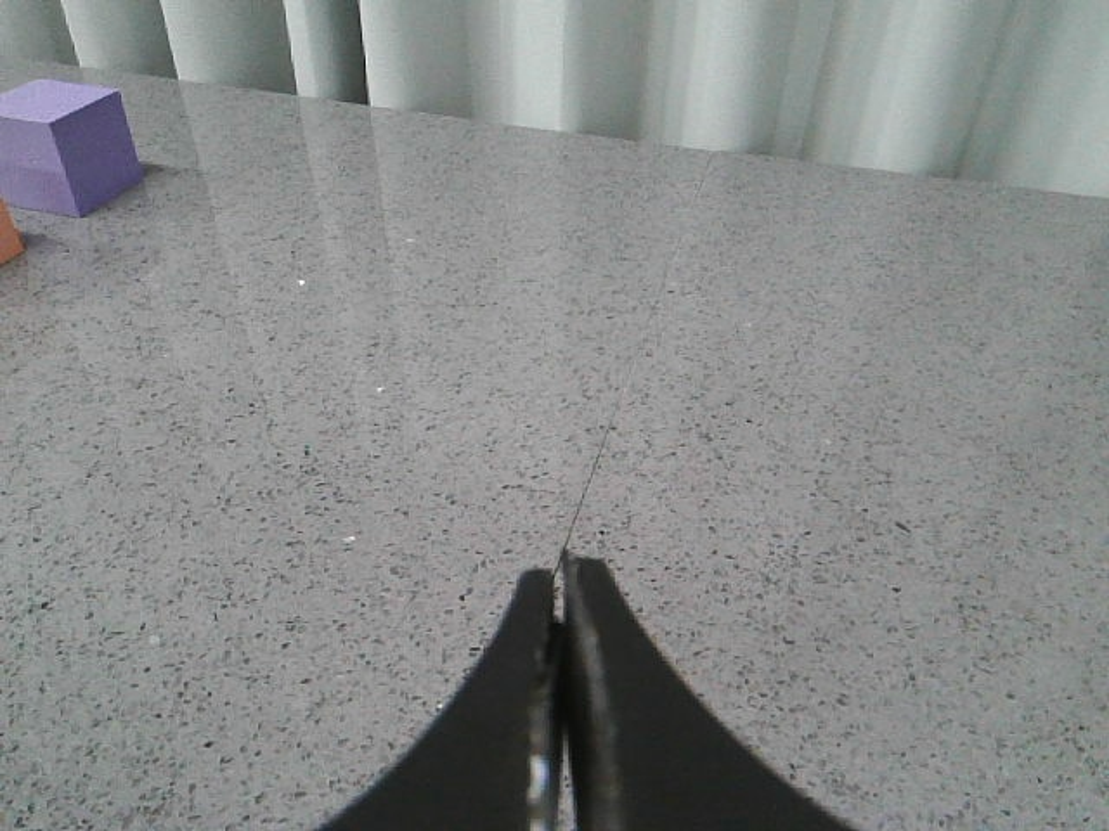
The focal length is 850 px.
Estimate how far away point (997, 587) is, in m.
0.313
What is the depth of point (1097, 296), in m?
0.479
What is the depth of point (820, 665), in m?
0.285
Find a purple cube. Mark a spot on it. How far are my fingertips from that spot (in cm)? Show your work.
Where the fingertips would meet: at (570, 629), depth ~ 11.7 cm
Purple cube: at (66, 148), depth ~ 50.3 cm
Forward = object depth - fingertip depth = 50.3 - 11.7 = 38.6 cm
Right of the fingertips ~ -28.5 cm
Down from the fingertips ~ -17.7 cm
Distance = sqrt(forward**2 + right**2 + down**2) = sqrt(38.6**2 + (-28.5)**2 + (-17.7)**2) = 51.1 cm
